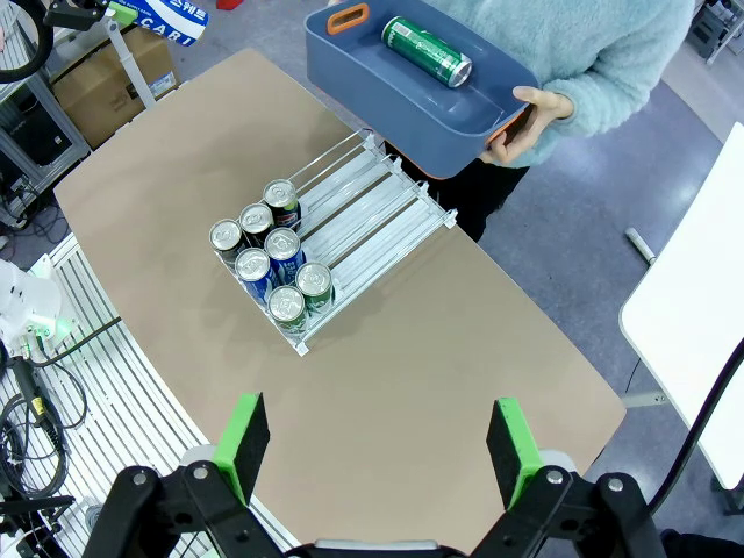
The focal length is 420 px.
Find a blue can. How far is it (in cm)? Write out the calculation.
Position in the image: (283, 247)
Endpoints: (271, 261), (300, 249)
Apparent span = sqrt((300 - 271)^2 + (261 - 249)^2) = 31 px
True span ≈ 4.5 cm
Distance = focal length * true span / apparent span = 420 * 4.5 / 31 = 61.0 cm
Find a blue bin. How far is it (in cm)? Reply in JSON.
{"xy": [443, 127], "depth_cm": 44.3}
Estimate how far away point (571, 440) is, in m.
0.676
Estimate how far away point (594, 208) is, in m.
1.868
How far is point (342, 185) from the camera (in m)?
0.784
